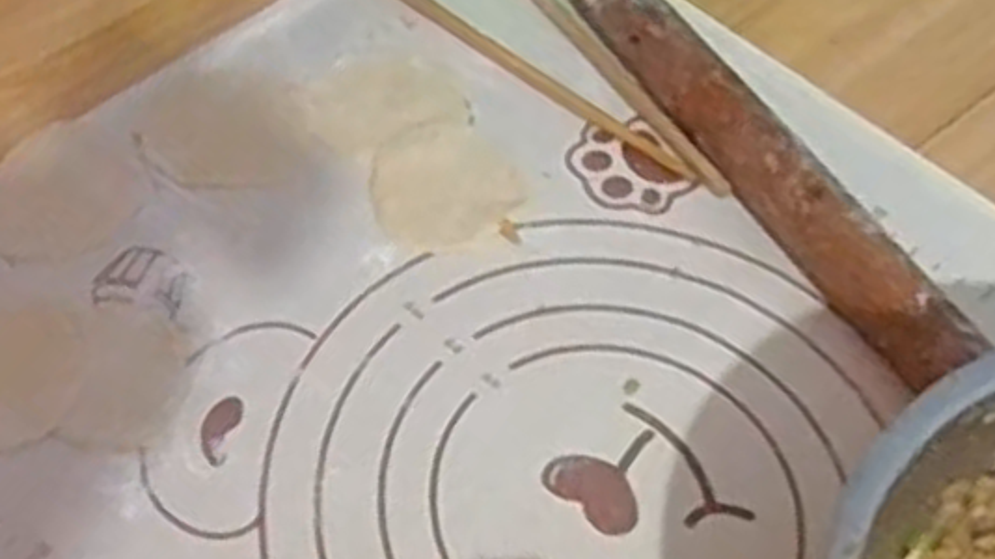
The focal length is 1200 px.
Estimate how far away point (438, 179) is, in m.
0.47
